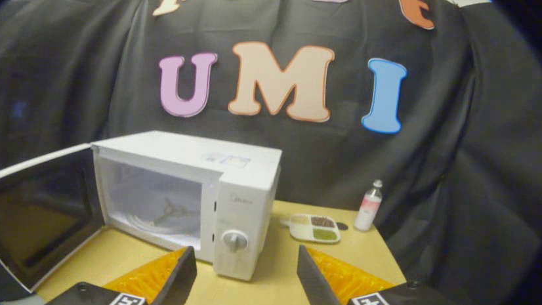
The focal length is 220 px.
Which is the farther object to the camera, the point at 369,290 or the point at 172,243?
the point at 172,243

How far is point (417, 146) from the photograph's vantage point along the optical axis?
664mm

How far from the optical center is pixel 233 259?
0.331m

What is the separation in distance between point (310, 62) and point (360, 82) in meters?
0.191

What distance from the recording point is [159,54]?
734 millimetres

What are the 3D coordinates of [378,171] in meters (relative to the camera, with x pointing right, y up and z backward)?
(0.409, -0.076, -0.715)

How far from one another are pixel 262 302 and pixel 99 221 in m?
0.499

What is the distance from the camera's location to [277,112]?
71.7 centimetres

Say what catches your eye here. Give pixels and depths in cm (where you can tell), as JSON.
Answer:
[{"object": "wooden worktop", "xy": [281, 302], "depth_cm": 31.2}, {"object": "small bottle", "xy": [369, 205], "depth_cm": 60.0}, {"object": "divided dish", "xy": [314, 227], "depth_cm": 59.1}, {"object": "microwave oven", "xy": [196, 197]}]

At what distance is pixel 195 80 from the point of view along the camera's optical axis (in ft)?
2.424

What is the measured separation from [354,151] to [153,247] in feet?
2.352

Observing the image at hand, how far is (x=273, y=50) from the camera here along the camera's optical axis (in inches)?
26.28

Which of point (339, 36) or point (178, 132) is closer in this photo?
point (339, 36)

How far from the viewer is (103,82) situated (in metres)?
0.717

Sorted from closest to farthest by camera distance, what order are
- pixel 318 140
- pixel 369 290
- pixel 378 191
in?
pixel 369 290 < pixel 378 191 < pixel 318 140

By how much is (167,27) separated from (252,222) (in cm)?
96.0

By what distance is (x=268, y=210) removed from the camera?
35.5cm

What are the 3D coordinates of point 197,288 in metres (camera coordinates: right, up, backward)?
(-0.139, -0.307, -0.317)
